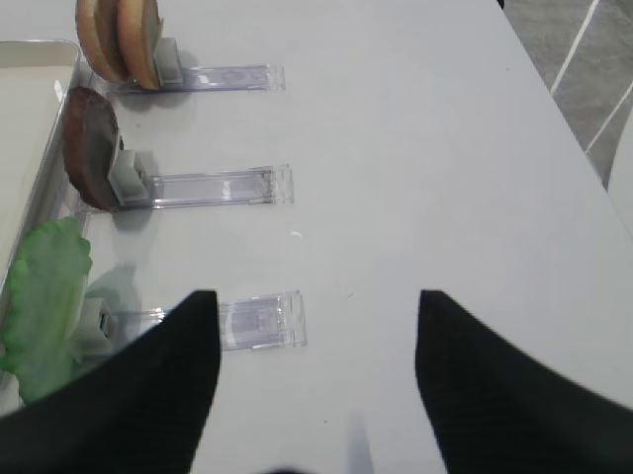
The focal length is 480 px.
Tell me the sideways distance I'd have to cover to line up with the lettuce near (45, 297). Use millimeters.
left: 146 mm
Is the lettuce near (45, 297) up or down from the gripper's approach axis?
down
